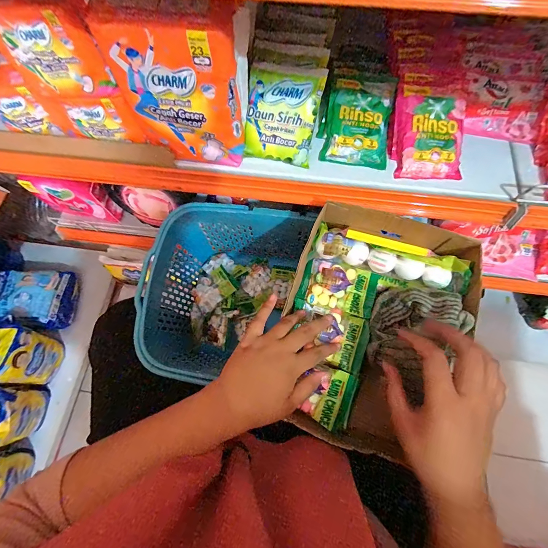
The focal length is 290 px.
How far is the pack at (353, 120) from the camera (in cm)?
43.3
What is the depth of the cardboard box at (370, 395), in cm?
36.6
